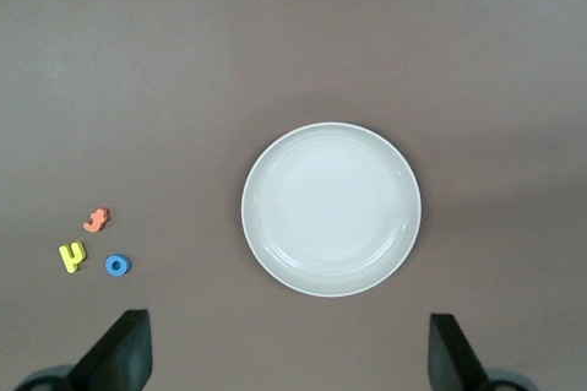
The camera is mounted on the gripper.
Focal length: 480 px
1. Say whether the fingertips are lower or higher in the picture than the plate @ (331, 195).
The fingertips are lower in the picture.
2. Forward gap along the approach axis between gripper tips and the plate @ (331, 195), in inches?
The plate @ (331, 195) is 15 in ahead.
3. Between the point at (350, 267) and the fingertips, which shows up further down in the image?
In the image, the fingertips appear further down.
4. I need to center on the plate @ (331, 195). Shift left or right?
Should be right.
